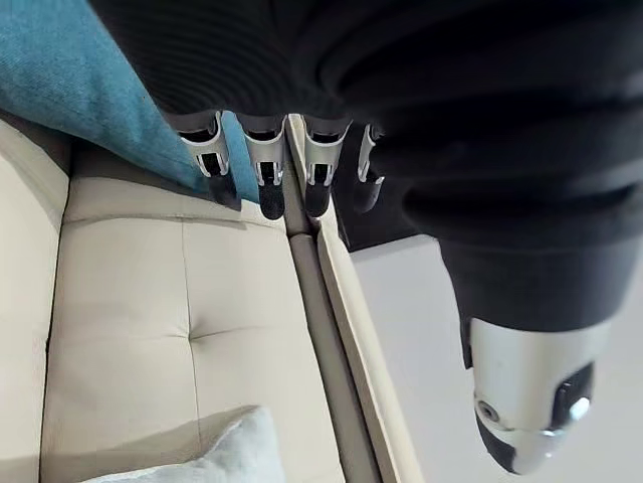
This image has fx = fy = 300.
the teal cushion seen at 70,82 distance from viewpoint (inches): 14
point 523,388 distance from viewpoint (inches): 3
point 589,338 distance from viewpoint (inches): 3
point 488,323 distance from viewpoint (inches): 3
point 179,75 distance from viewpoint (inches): 3
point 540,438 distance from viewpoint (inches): 4
